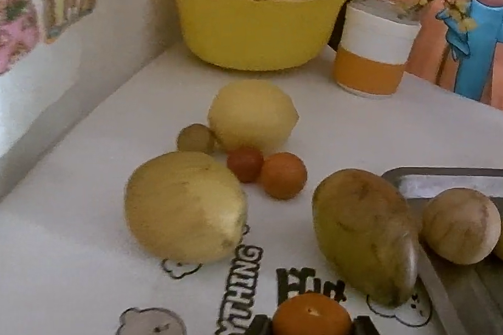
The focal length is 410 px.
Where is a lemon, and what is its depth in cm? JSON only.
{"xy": [253, 116], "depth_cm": 25.9}
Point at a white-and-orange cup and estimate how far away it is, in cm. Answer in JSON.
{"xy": [377, 50], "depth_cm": 38.3}
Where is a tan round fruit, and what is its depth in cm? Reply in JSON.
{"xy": [460, 226], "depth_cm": 22.5}
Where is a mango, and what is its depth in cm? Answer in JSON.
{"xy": [366, 234], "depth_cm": 18.7}
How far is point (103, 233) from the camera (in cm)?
20.2
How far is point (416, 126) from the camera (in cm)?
39.2
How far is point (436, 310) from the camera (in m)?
0.197
